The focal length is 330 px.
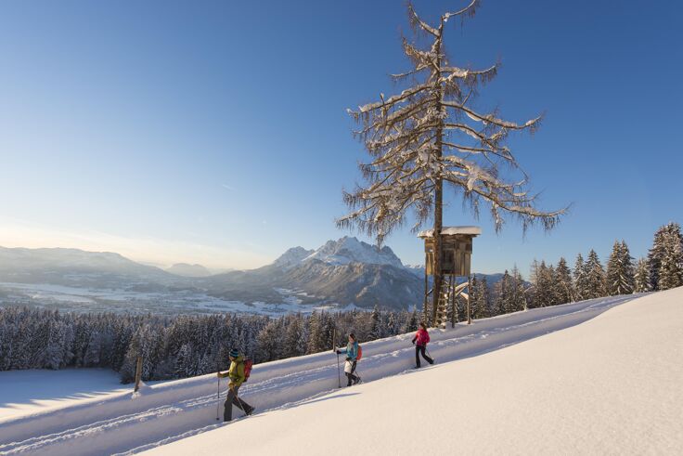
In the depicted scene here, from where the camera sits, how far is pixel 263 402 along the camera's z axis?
9.68 m

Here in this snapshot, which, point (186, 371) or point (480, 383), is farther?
point (186, 371)

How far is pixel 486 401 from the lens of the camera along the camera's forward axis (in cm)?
419

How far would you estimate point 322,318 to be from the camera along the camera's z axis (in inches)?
2936

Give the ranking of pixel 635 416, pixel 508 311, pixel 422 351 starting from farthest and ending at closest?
pixel 508 311, pixel 422 351, pixel 635 416

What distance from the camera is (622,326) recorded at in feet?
23.9

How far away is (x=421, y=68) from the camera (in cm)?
1502

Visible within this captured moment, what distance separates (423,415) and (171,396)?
8.62 m

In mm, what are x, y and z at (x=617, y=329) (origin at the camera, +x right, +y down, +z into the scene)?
(5904, 2163, 7043)

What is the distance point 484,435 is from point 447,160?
1311 cm

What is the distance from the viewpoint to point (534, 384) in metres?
4.41

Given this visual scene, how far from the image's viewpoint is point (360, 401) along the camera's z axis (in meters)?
6.43

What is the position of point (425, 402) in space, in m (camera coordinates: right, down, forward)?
(1.27, 2.63, 4.97)

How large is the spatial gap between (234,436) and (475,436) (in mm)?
4836

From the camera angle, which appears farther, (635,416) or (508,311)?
(508,311)

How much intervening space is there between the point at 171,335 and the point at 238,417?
8056 centimetres

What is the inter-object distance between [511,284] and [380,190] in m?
56.5

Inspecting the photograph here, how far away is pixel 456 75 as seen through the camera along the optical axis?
46.4ft

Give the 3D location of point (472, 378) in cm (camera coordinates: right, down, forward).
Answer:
(230, 264, 578)

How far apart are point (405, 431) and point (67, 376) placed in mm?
99230

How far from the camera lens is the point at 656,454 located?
2.26 meters

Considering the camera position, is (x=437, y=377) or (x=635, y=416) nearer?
(x=635, y=416)

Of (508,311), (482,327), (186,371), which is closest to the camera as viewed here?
(482,327)
